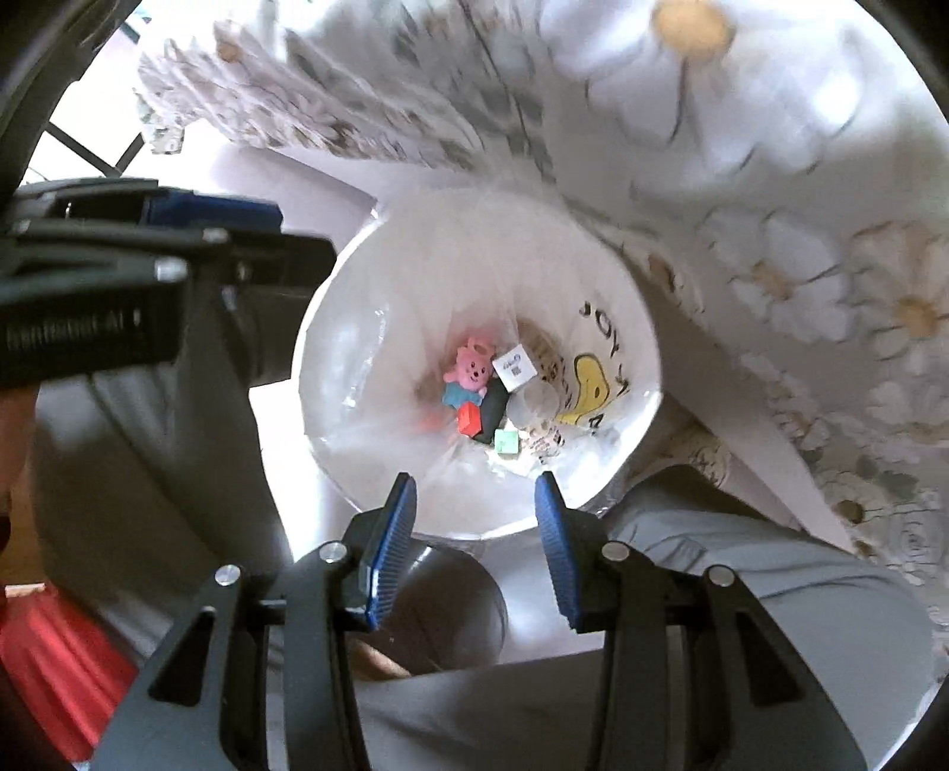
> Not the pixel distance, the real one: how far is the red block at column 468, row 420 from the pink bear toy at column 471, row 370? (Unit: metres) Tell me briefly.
Roughly 0.066 metres.
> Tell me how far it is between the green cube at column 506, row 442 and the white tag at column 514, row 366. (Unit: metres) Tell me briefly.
About 0.095 metres apart.
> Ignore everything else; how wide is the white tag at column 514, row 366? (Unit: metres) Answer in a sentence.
I'd estimate 0.044 metres.
